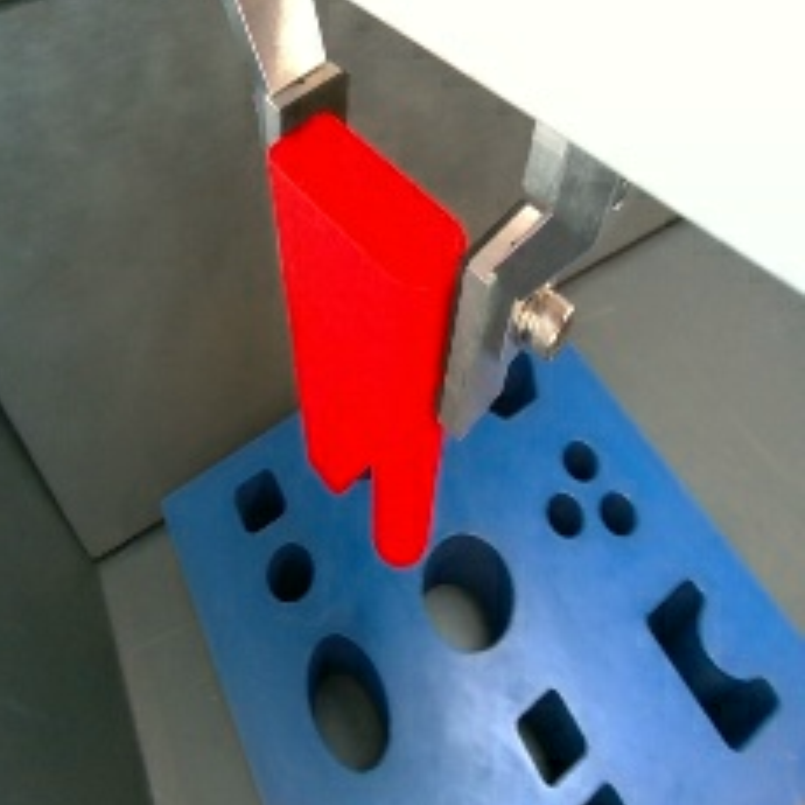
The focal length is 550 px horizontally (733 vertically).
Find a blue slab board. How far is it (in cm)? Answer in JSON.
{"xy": [638, 694], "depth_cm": 23.3}
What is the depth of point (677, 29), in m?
0.060
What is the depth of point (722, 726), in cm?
26.2
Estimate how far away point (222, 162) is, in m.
0.300
